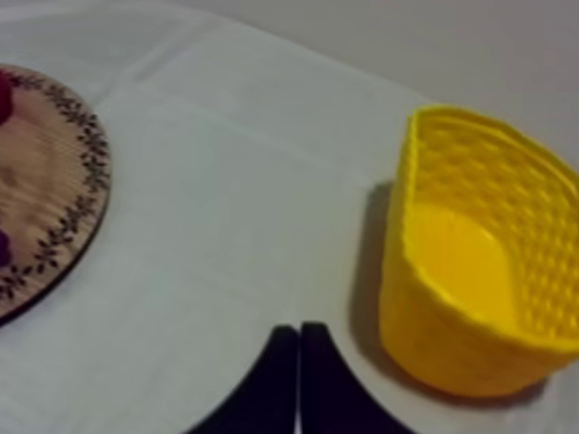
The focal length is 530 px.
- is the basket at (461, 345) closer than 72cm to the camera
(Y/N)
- Y
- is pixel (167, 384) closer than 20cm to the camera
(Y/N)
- N
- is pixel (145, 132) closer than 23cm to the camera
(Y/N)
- N
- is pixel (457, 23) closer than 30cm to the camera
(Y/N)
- N
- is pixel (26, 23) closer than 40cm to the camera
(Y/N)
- N
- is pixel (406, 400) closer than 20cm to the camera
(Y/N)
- N
